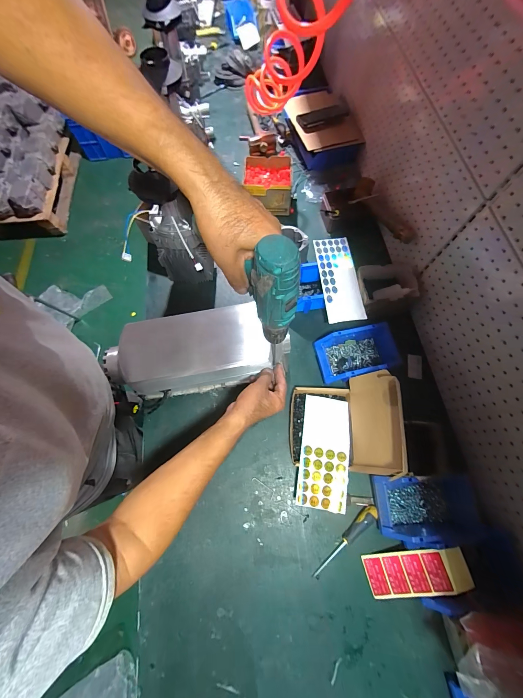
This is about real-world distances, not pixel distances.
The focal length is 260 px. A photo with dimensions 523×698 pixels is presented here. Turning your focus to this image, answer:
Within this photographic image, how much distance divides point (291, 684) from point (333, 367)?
632mm

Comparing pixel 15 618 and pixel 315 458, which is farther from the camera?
pixel 315 458

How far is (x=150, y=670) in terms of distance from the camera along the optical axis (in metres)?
0.490

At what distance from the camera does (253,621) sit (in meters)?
0.516

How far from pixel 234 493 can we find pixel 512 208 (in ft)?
2.484

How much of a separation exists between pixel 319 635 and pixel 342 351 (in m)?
0.601

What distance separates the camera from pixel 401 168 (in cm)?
71.1

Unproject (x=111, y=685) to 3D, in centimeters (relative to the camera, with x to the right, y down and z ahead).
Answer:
(-55.2, 123.9, 95.1)

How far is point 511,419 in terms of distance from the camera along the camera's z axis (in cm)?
47.9

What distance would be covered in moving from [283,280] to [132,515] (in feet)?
1.156

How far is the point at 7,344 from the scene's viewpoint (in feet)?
0.758

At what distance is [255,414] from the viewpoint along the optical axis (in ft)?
1.508

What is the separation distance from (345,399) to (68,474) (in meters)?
0.565

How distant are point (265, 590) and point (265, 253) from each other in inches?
25.65

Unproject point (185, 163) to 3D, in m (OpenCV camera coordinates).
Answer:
(-0.068, -0.165, 0.239)

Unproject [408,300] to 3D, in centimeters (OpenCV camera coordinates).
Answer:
(37.3, -12.1, 66.1)

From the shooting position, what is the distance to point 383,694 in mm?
475

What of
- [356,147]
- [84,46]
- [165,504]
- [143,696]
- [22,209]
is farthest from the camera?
[22,209]

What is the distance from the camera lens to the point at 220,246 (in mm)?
285

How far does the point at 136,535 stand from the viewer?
1.061ft

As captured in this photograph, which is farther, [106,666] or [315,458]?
[106,666]

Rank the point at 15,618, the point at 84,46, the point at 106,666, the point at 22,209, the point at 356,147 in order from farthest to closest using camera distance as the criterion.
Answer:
the point at 22,209 > the point at 106,666 > the point at 356,147 > the point at 84,46 > the point at 15,618

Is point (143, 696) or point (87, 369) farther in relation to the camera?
point (143, 696)
